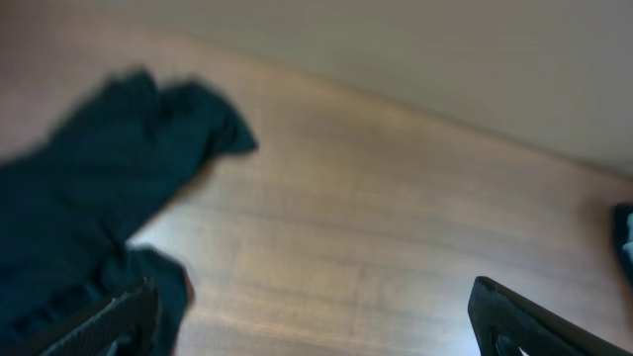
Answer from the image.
From the wrist camera view, how far is the dark garment at x=86, y=188 from the fingertips?
38.6 cm.
